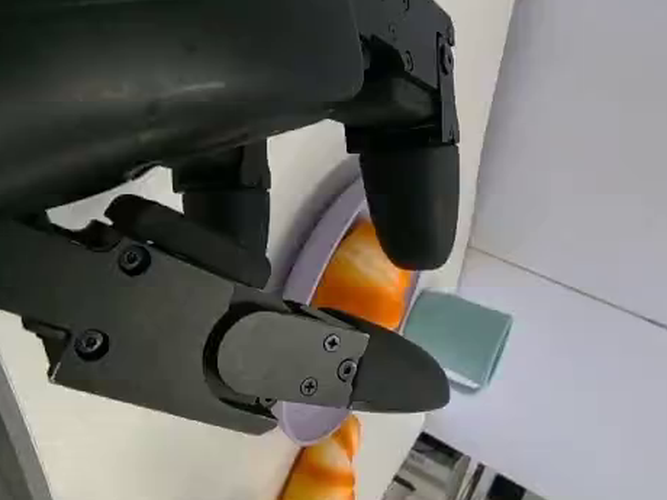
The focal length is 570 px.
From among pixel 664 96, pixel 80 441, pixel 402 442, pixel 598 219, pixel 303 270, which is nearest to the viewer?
pixel 80 441

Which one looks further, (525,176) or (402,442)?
(402,442)

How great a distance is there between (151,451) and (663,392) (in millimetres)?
584

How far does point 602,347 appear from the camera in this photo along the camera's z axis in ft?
2.141

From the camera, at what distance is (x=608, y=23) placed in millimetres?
497

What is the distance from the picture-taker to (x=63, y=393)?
0.686ft

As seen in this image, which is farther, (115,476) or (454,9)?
(454,9)

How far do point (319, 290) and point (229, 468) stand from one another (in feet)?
0.407

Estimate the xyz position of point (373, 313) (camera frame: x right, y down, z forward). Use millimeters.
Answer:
(24, 38, 341)

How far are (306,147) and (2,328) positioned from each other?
170 mm

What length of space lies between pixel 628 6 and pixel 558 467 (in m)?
0.609

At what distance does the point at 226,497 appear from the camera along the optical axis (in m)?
0.365

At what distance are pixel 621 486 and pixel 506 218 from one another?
39.8cm

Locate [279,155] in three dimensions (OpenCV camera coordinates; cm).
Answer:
(-2.6, -4.6, 28.2)

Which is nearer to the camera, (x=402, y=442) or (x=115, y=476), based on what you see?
(x=115, y=476)

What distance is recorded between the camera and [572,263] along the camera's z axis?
2.071 ft

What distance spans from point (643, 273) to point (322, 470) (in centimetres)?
39.0

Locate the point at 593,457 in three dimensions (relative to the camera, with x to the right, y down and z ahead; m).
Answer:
(0.345, 0.276, 0.735)

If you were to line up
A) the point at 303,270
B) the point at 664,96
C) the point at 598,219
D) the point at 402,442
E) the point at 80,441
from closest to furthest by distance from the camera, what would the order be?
the point at 80,441 < the point at 303,270 < the point at 664,96 < the point at 598,219 < the point at 402,442

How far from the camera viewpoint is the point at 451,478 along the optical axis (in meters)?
1.497

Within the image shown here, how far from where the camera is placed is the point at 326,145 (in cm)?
32.1

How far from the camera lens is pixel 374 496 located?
0.765m

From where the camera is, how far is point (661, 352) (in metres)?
0.606
